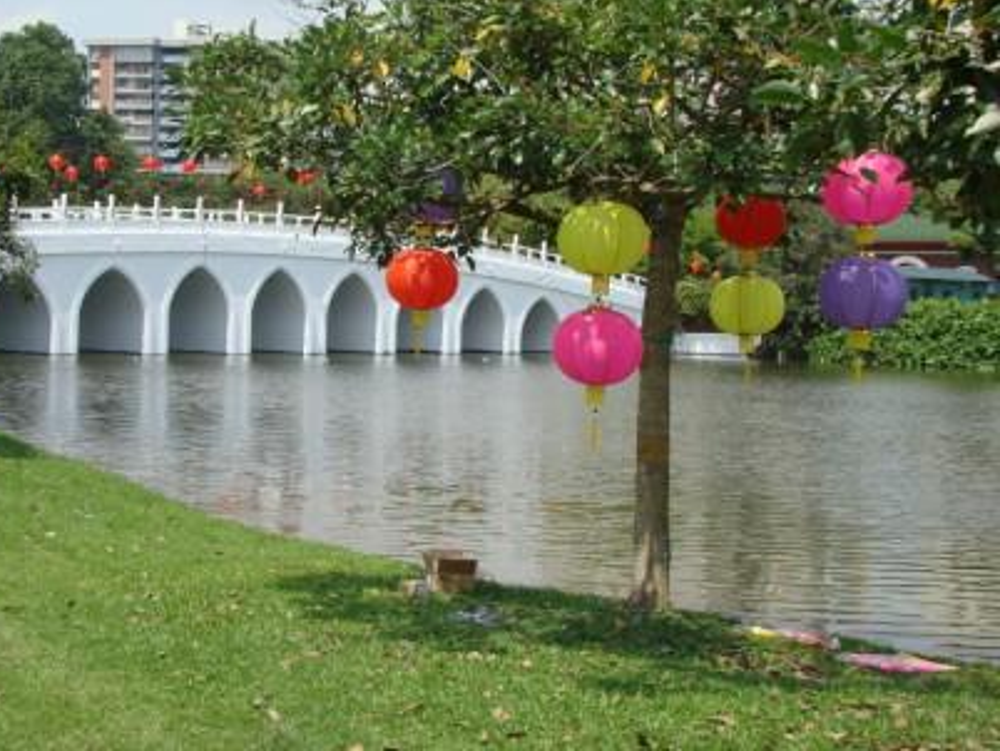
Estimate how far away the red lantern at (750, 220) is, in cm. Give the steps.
Opposite edges: (715, 223), (786, 223)
Physical size ≈ 34.0 cm
Size in the image = 786 - 715 = 71 px
Focal length ≈ 1530 px
Distance from the camera = focal length * physical size / size in the image = 1530 * 34.0 / 71 = 732.7 cm
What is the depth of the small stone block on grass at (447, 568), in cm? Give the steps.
Opposite edges: (424, 571), (478, 571)
Physical size ≈ 28.8 cm
Size in the image = 478 - 424 = 54 px
Distance from the camera = focal length * physical size / size in the image = 1530 * 28.8 / 54 = 816.0 cm
